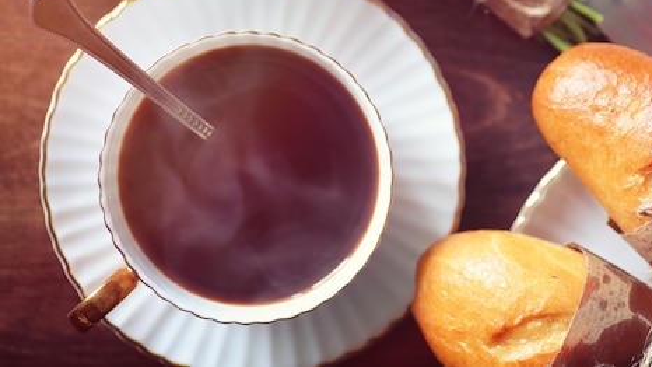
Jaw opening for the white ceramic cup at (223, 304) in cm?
9.5 centimetres.
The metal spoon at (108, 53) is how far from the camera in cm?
42.4 centimetres.
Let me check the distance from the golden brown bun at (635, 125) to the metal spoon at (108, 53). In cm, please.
17.1 centimetres.
